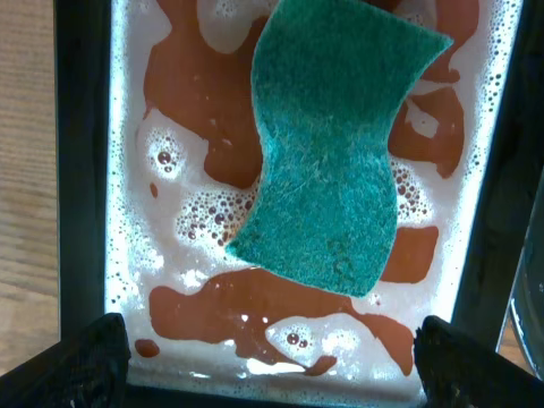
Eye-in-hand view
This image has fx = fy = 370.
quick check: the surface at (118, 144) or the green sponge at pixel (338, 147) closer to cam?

The green sponge at pixel (338, 147) is closest.

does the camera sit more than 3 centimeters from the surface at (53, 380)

Yep

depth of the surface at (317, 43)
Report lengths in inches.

5.5 inches from the camera.

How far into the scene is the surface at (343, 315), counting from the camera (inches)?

It's about 7.3 inches away.

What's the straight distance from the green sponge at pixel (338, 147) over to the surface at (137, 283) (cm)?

Somewhere around 11.9 centimeters.

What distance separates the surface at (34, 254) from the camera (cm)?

Roughly 19.4 centimeters.

